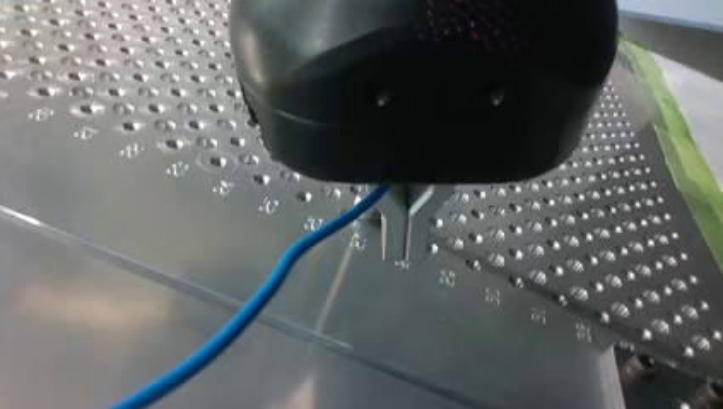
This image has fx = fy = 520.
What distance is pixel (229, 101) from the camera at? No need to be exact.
0.27 metres
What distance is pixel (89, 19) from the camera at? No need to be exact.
0.29 metres
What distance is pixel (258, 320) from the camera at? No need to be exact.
0.17 metres
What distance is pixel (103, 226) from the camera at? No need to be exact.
0.18 metres
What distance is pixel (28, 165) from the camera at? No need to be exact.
0.19 metres
